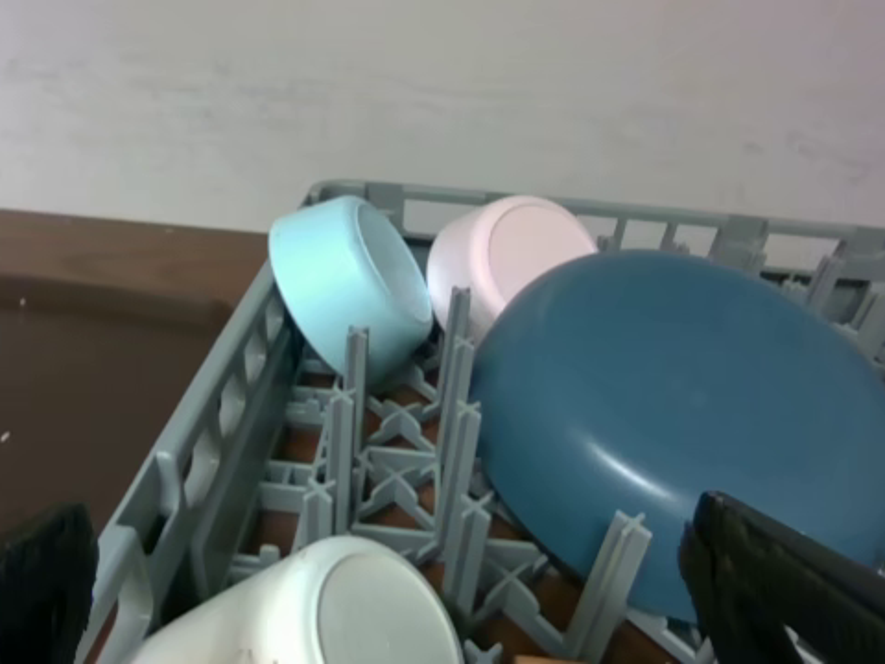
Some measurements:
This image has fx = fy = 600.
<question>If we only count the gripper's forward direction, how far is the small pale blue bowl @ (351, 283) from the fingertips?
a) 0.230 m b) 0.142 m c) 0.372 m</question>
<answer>a</answer>
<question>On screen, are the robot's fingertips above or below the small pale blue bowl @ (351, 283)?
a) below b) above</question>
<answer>a</answer>
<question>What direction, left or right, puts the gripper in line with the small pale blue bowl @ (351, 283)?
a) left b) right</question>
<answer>a</answer>
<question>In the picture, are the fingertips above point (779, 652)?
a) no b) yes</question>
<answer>b</answer>
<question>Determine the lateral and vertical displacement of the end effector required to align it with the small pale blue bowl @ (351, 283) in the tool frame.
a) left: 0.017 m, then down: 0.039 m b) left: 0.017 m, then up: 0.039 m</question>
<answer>a</answer>
